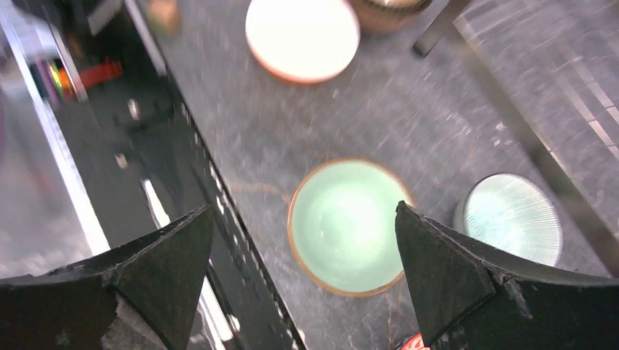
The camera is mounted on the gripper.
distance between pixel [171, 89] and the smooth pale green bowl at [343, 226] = 23.2 cm.
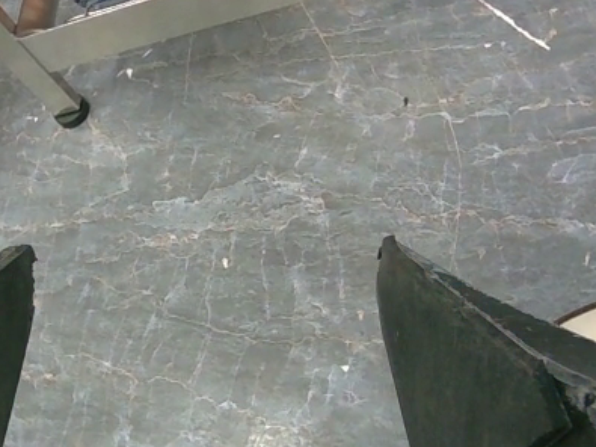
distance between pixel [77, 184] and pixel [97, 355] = 10.9 cm.
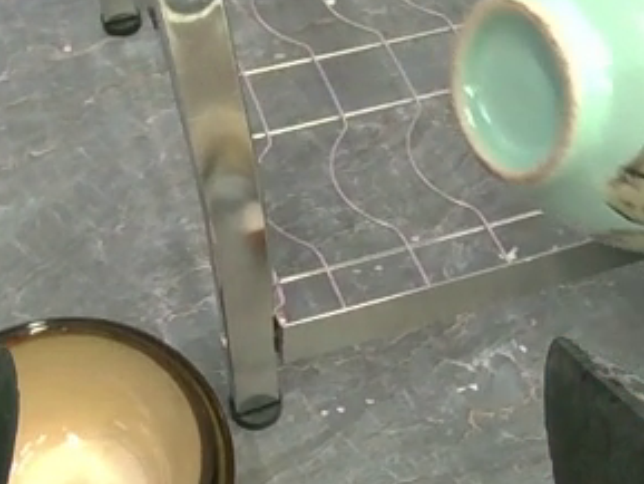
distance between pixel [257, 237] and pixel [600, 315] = 20.8 cm.
